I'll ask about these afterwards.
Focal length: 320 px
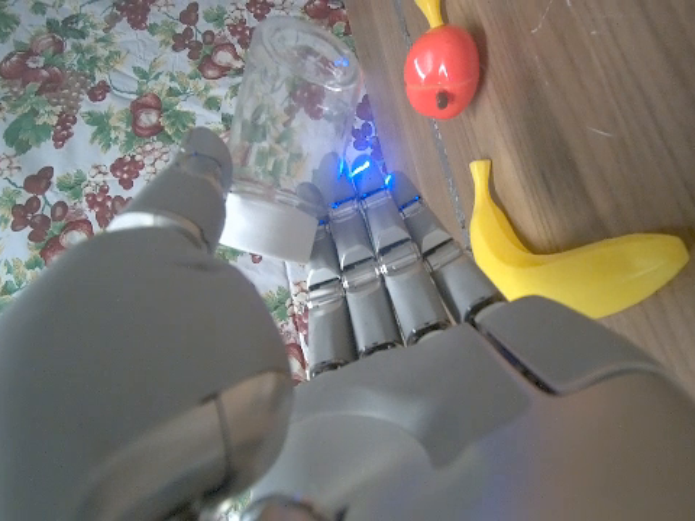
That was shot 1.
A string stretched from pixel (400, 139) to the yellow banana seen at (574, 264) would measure 38.7 centimeters.
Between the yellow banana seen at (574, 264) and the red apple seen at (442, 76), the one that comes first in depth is the yellow banana.
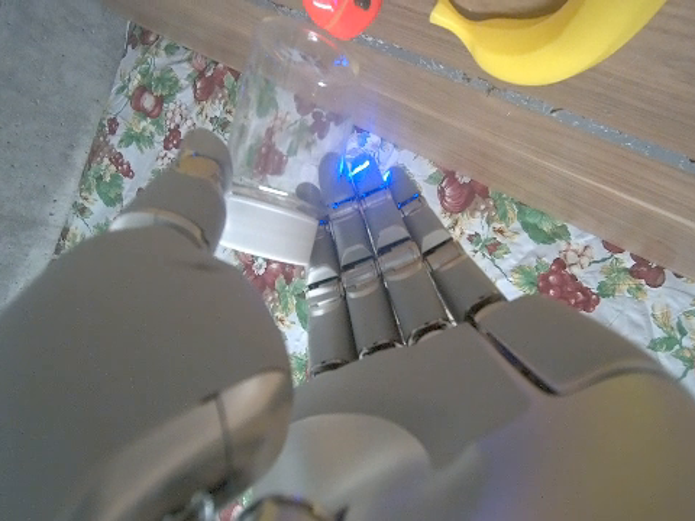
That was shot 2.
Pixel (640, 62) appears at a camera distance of 18.9 centimeters.
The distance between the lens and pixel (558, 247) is 49.3 centimeters.
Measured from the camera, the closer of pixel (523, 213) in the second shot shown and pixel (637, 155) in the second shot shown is pixel (637, 155) in the second shot shown.
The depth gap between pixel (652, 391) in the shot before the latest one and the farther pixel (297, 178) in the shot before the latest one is 8.1 centimeters.
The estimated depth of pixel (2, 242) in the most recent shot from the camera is 80.5 centimeters.
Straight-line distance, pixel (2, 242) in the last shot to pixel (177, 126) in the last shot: 47.7 centimeters.
